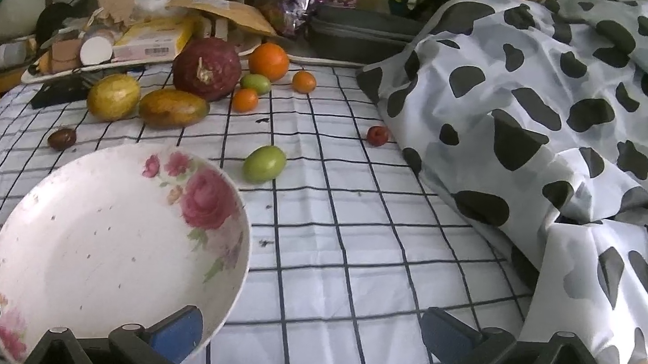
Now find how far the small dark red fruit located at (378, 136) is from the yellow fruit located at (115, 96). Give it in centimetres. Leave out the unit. 28.3
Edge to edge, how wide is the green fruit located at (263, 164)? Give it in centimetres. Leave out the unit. 3.7
